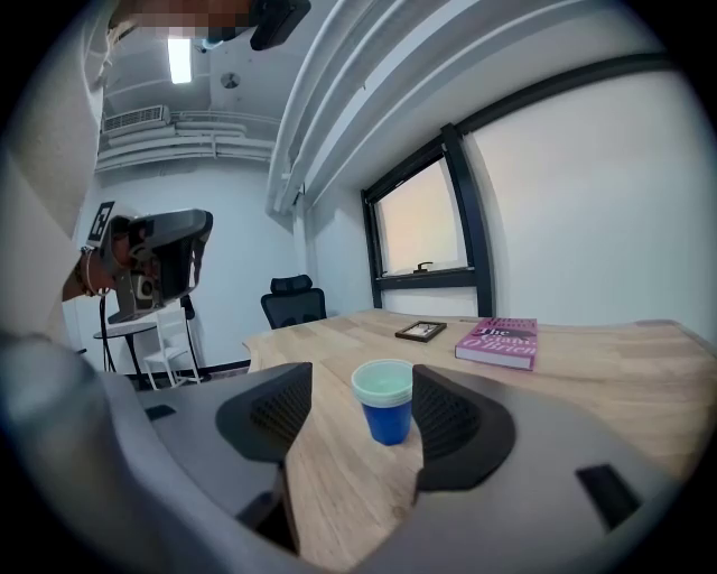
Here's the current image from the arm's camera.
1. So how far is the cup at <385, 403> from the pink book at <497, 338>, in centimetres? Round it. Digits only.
33
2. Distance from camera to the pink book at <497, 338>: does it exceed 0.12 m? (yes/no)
Yes
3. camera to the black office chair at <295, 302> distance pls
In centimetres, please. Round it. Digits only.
133
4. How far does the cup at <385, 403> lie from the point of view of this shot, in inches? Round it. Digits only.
5
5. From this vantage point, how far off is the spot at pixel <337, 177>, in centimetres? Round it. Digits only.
137
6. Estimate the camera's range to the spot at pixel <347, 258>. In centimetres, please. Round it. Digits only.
141
